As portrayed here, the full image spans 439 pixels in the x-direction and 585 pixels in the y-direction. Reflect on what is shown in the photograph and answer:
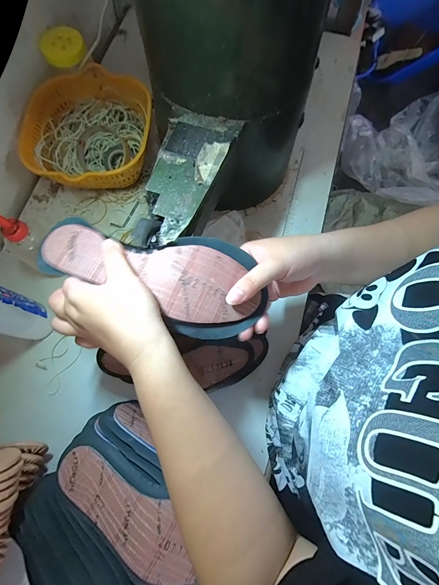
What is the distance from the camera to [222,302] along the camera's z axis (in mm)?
287

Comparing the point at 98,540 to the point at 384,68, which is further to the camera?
the point at 384,68

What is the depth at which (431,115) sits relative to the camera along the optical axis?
126.7cm

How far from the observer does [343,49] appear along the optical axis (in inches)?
23.90

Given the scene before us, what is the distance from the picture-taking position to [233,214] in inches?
19.77

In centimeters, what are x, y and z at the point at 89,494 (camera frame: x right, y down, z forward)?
(-14.7, 22.9, 32.5)

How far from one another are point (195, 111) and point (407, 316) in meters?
0.313

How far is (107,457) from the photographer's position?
343 millimetres

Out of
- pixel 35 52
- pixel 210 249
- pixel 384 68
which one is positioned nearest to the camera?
pixel 210 249

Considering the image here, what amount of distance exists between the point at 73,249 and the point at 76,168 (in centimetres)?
25.3

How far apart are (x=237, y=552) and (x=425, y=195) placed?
1420mm

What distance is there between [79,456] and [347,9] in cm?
91.9

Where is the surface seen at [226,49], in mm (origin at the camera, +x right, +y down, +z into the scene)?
(6, -230, 272)

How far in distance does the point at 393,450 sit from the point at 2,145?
636mm

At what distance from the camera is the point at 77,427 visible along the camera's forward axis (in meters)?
0.427

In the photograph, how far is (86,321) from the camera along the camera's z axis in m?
0.252

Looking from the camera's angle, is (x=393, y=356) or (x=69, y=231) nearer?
(x=393, y=356)

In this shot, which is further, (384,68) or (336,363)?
(384,68)

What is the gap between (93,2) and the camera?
53.9 cm

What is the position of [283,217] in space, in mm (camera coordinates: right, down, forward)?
(115, -133, 511)

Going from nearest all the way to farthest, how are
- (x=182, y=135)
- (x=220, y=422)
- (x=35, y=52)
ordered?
(x=220, y=422)
(x=182, y=135)
(x=35, y=52)

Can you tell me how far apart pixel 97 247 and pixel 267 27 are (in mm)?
258

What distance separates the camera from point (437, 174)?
1.254 m
